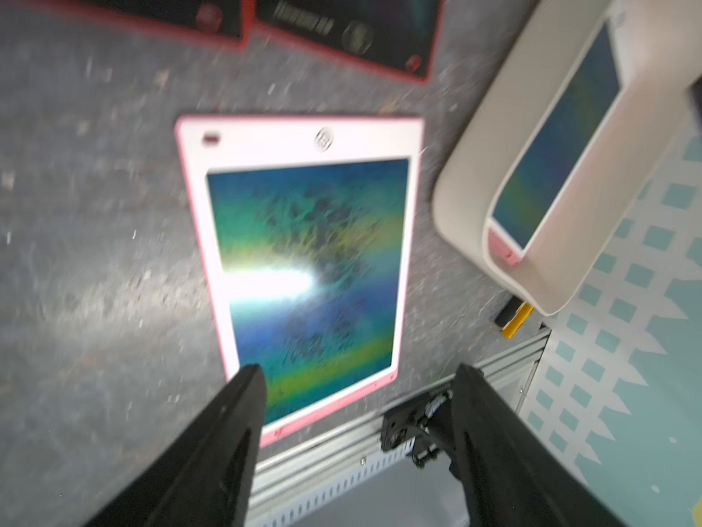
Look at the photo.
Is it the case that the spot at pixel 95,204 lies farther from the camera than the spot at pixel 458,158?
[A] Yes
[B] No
[B]
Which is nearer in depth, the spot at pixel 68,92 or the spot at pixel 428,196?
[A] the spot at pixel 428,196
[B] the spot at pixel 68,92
[B]
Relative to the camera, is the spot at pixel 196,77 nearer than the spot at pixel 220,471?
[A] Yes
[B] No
[B]
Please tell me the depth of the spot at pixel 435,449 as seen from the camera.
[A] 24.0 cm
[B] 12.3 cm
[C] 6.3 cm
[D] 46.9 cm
[D]
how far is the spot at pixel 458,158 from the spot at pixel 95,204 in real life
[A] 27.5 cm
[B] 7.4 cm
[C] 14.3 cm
[A]
